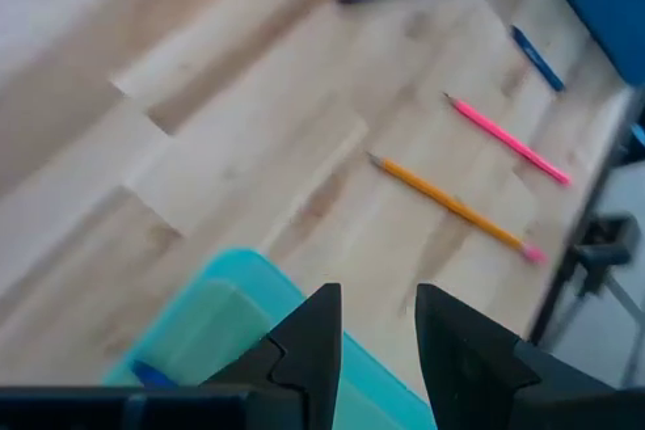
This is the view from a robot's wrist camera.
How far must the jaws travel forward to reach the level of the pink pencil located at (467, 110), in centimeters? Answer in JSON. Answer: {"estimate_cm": 29.6}
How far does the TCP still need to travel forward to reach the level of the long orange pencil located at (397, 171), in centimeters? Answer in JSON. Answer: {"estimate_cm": 22.9}
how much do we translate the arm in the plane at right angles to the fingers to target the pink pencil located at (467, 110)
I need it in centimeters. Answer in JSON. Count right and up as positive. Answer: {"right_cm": 9.6, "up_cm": 2.8}
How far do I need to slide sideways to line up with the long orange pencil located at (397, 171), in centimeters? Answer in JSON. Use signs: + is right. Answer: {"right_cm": 2.9}
